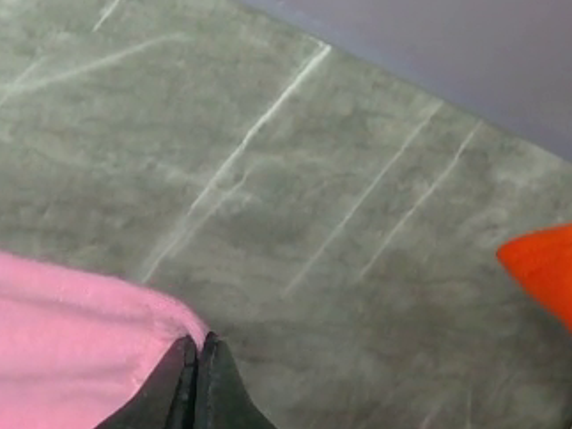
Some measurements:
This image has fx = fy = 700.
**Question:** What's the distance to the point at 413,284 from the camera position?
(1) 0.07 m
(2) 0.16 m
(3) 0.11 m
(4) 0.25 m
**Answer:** 4

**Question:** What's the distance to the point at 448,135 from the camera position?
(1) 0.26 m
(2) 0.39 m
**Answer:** 1

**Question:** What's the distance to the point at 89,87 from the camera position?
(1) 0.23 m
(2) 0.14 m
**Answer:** 1

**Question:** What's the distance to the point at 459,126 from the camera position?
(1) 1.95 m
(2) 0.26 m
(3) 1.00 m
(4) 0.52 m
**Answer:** 2

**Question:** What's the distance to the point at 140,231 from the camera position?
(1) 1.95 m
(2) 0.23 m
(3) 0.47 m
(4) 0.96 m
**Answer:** 2

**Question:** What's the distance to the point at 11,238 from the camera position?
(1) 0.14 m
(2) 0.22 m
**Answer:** 2

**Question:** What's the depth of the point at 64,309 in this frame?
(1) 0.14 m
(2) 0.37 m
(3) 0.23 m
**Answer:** 3

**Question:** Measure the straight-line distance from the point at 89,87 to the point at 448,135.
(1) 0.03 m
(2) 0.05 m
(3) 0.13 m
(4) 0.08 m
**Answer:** 3

